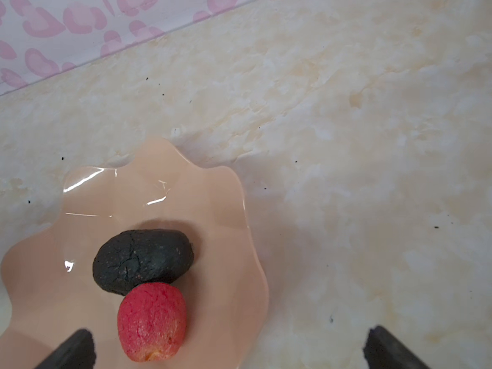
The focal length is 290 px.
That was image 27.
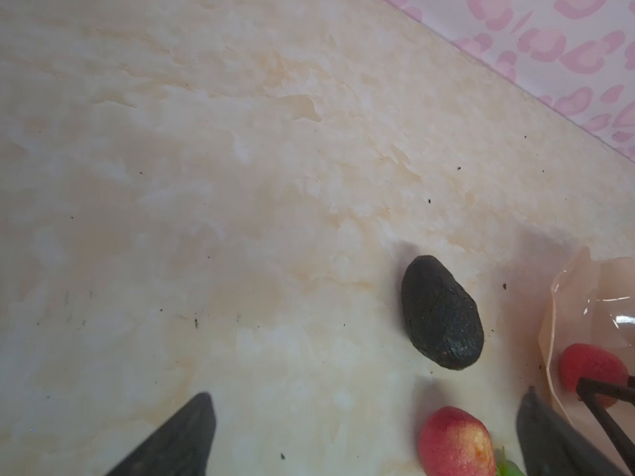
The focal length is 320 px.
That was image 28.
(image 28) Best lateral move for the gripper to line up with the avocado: right.
